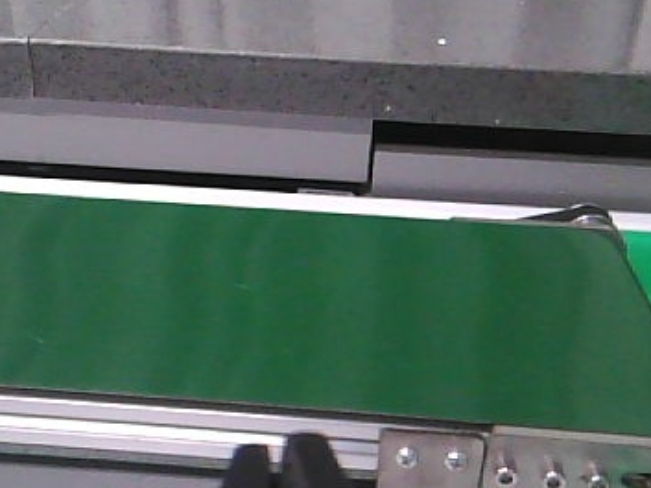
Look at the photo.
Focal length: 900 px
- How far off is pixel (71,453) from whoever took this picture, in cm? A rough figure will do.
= 31
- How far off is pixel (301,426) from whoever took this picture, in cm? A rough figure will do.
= 29
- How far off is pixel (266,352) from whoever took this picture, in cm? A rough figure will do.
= 32
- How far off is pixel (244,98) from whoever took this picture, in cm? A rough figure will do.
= 58
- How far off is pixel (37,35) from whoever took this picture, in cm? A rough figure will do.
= 58
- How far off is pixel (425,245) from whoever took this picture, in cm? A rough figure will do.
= 40
